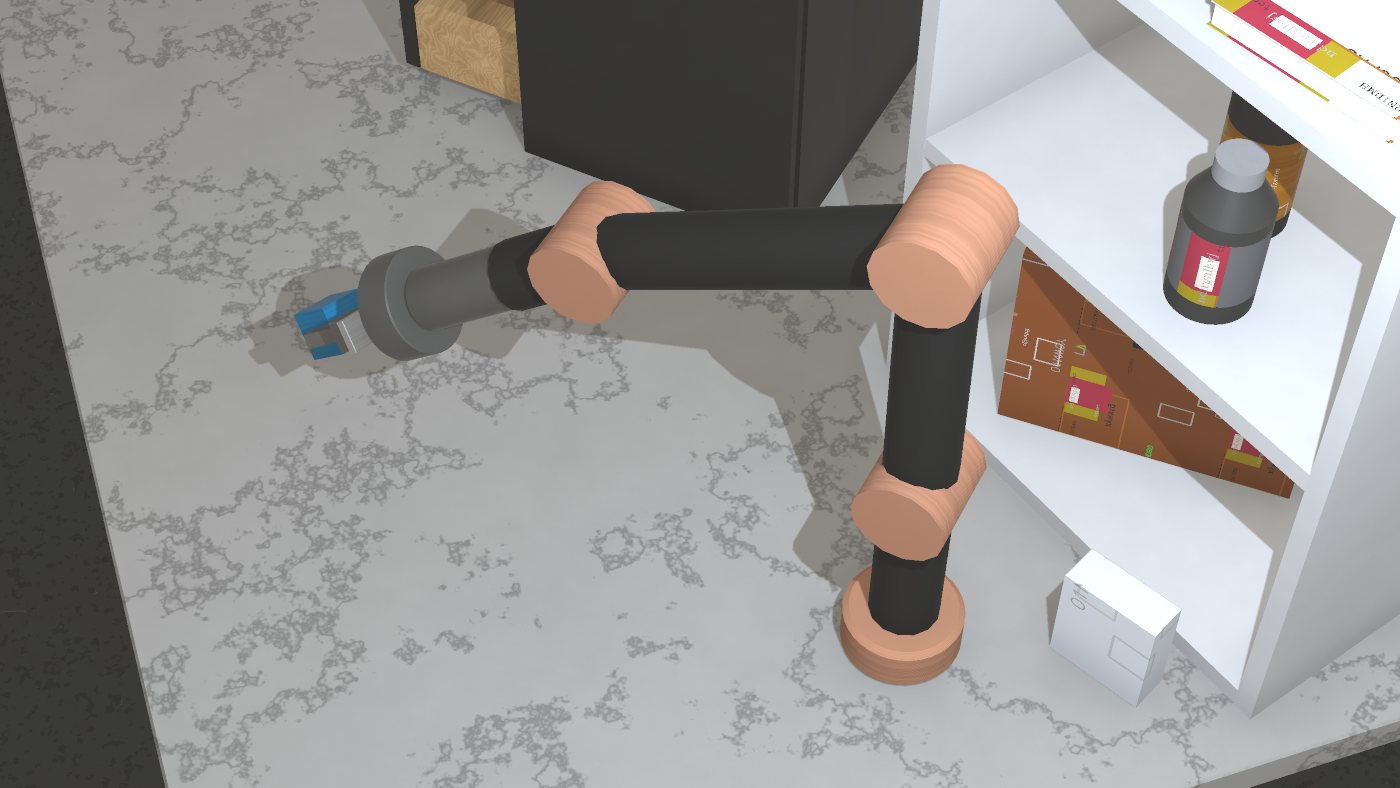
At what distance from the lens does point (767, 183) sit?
168.9cm

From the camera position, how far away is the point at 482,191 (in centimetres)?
176.6

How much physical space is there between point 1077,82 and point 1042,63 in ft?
0.09

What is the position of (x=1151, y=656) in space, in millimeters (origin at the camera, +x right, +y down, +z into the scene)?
(278, 162, 1430)

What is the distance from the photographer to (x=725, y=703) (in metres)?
1.47

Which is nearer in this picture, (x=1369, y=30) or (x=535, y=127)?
(x=1369, y=30)

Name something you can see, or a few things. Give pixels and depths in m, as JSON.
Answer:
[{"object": "bottle", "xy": [1222, 236], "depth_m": 1.313}]

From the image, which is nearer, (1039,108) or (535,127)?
(1039,108)

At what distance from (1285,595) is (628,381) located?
0.50 metres

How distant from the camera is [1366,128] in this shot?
3.799 ft

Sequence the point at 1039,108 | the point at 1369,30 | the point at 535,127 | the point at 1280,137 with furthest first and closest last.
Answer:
the point at 535,127 > the point at 1039,108 > the point at 1280,137 > the point at 1369,30

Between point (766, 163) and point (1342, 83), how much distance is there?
0.59m

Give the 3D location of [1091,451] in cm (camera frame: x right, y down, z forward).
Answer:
(26.8, 3.9, 158.8)

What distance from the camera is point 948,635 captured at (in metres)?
1.47

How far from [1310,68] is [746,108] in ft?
1.80

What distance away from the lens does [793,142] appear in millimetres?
1651

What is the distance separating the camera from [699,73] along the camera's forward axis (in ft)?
5.39

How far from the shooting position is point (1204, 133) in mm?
1473
